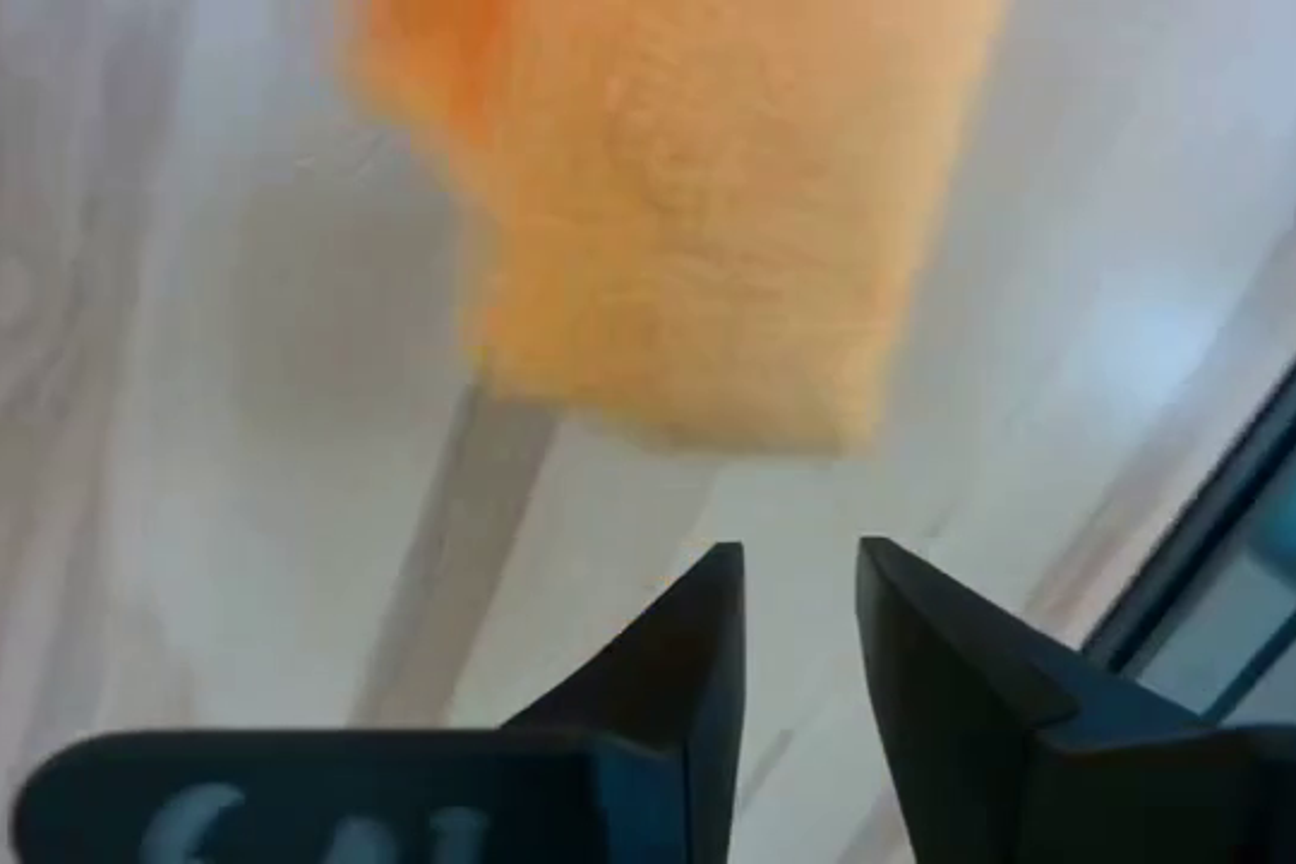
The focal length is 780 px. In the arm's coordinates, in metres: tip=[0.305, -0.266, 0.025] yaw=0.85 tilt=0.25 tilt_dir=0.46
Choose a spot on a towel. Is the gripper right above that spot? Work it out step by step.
Towel: at (694, 145)
Going straight down, the gripper lands at: (731, 456)
Offset right in the picture ≈ -0.006 m
Offset up in the picture ≈ 0.054 m
Picture right, in the arm's axes = (cos(yaw), sin(yaw)) = (cos(0.85), sin(0.85)) = (0.660, 0.751)
Picture up, in the arm's axes = (-sin(yaw), cos(yaw)) = (-0.751, 0.660)
Move = offset right * picture right + offset up * picture up = -0.006 * (0.660, 0.751) + 0.054 * (-0.751, 0.660) = (-0.045, 0.031) m
New position = tip + move = (0.305, -0.266) + (-0.045, 0.031) = (0.260, -0.235) m
Distance to move = sqrt((-0.045)^2 + 0.031^2) = 0.055 m
Lined up (within 0.02 m)? 0.055 >= 0.02, so no
